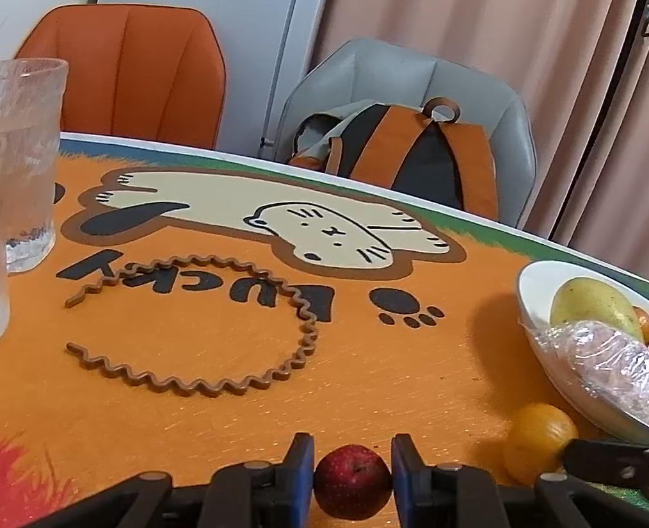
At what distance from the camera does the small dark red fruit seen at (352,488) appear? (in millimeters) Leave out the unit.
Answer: 117
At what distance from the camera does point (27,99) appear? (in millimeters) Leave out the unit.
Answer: 211
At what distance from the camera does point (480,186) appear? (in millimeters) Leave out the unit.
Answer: 749
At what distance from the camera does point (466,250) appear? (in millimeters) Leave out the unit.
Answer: 440
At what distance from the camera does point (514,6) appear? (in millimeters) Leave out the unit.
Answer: 1290
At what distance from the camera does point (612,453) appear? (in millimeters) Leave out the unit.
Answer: 154
